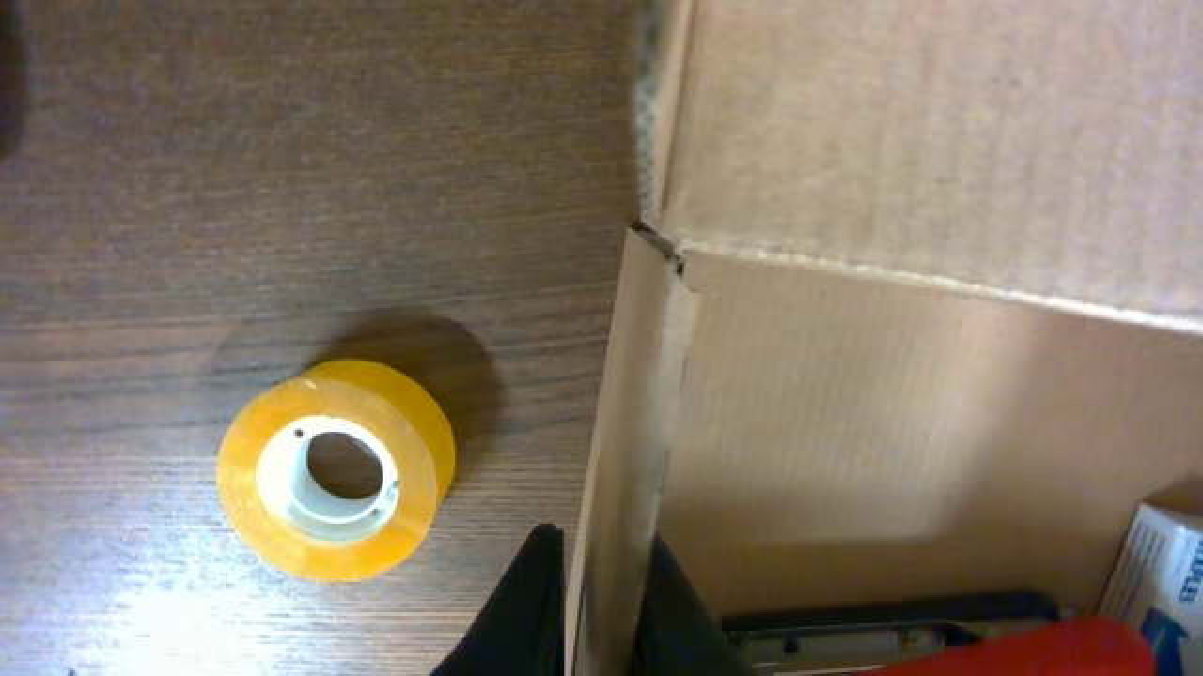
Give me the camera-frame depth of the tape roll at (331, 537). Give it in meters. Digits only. 0.155
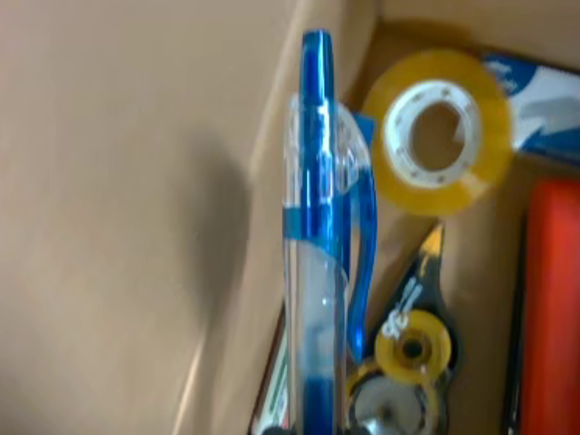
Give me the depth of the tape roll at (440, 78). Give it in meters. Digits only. 0.176
